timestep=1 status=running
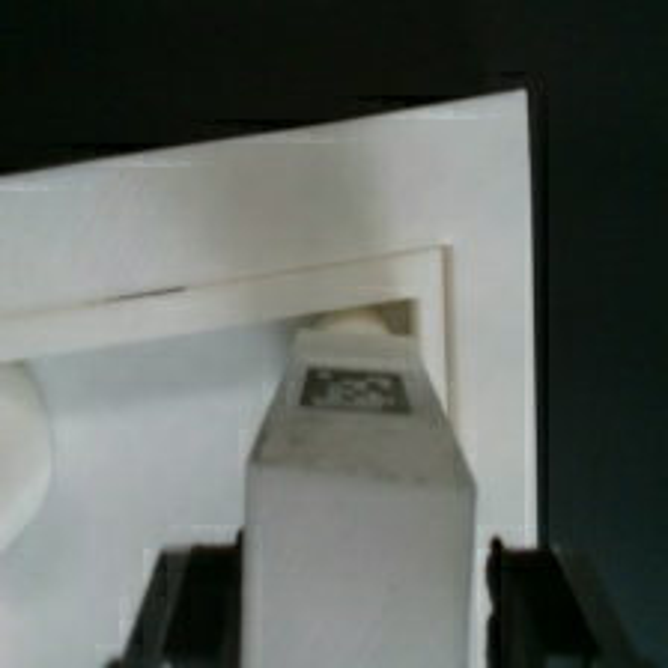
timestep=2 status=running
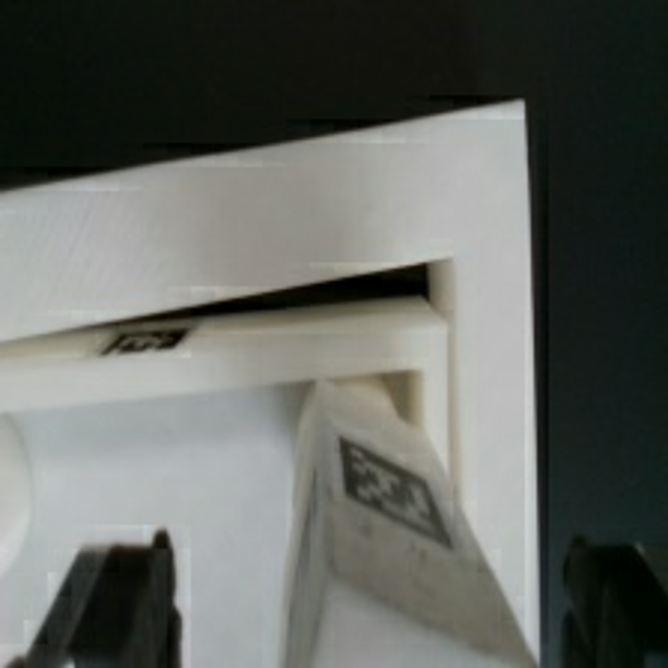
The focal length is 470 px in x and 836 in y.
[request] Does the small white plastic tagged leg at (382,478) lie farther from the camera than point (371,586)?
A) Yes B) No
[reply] A)
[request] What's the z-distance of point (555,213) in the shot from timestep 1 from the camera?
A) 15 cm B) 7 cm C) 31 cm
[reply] A)
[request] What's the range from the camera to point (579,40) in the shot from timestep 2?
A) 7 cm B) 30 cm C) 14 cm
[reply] C)
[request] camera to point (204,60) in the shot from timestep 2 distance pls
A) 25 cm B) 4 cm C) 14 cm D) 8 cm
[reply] C)
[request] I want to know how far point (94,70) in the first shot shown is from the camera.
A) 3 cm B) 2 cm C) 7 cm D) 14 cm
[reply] D)
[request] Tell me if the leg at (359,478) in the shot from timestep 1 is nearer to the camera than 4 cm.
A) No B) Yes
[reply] A)
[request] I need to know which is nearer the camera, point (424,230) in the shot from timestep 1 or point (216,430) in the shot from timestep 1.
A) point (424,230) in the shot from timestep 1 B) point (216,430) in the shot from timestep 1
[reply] A)
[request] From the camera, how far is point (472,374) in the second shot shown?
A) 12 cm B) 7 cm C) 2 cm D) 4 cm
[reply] A)
